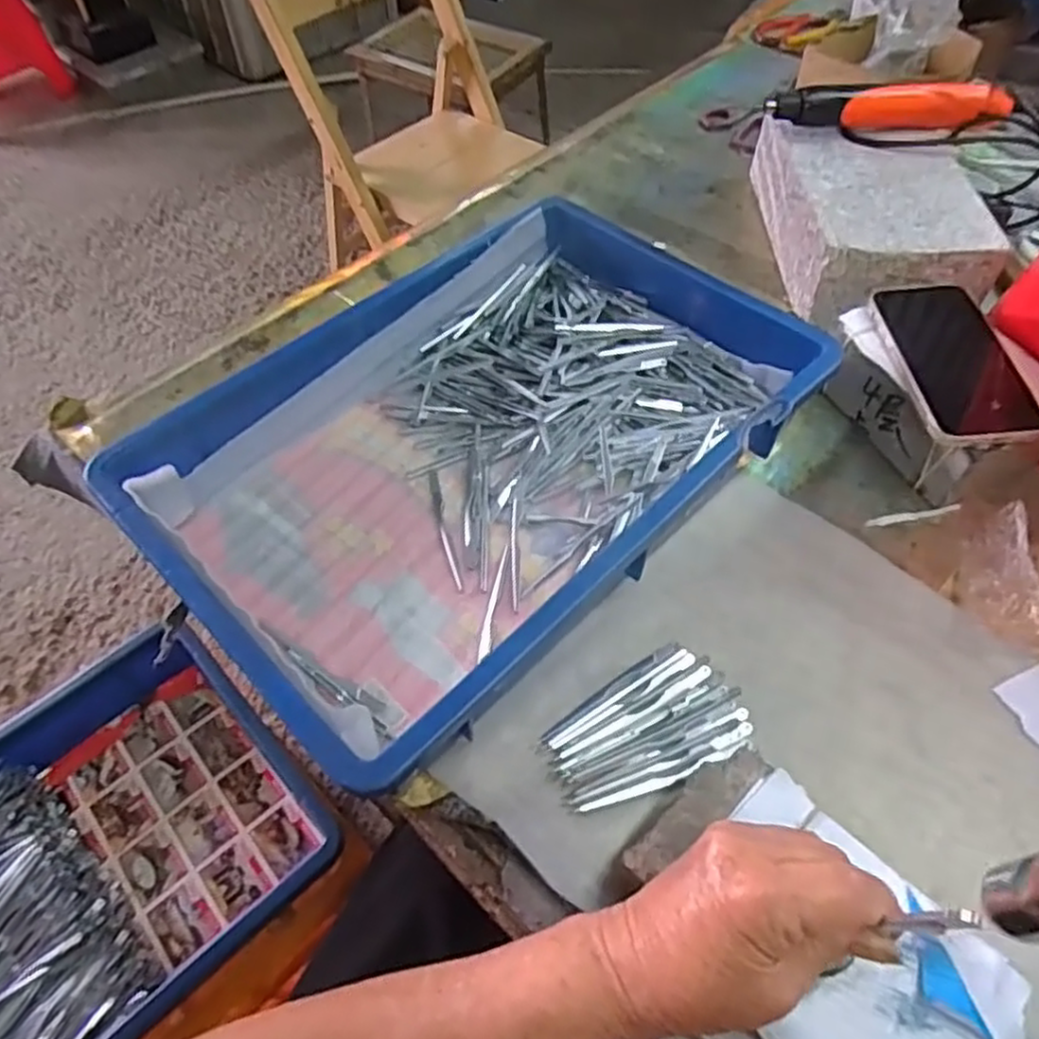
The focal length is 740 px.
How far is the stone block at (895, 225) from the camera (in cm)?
65.8
